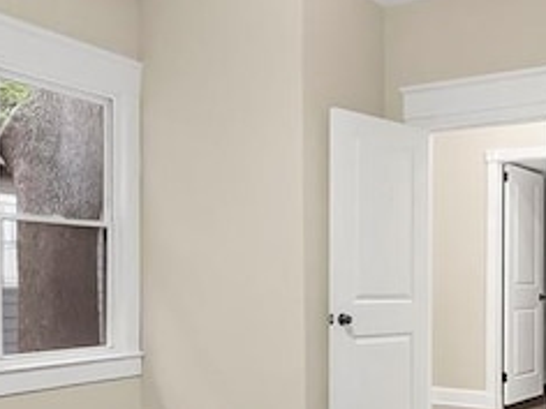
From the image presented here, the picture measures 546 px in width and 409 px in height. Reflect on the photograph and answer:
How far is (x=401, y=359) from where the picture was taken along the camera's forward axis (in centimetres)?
399

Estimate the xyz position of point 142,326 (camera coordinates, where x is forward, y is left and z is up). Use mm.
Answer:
(4325, 794, -771)

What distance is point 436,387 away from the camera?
614 centimetres

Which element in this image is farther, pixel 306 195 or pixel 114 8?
pixel 114 8

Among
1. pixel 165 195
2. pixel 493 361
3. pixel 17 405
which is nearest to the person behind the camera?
pixel 17 405

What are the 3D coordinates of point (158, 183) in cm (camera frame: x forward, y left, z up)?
(436, 68, 10)

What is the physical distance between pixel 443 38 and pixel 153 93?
5.80 feet

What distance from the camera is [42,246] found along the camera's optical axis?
405cm

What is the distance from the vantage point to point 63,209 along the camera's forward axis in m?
4.18

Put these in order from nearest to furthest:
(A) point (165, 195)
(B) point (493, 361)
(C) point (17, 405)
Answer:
(C) point (17, 405) < (A) point (165, 195) < (B) point (493, 361)

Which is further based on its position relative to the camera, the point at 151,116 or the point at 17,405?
the point at 151,116

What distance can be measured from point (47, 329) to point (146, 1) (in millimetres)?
2050

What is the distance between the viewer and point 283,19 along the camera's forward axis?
12.8 feet

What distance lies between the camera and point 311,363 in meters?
3.67

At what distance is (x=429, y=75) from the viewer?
4.30m

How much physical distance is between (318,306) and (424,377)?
897 millimetres

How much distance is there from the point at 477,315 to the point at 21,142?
13.0 ft

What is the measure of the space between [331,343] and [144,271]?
1.32m

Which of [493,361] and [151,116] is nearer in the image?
[151,116]

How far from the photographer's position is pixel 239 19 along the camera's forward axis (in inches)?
160

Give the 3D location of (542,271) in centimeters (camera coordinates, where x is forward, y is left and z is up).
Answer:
(656, -263, -66)

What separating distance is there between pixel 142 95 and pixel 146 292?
1.20 m

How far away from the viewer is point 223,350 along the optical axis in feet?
12.9
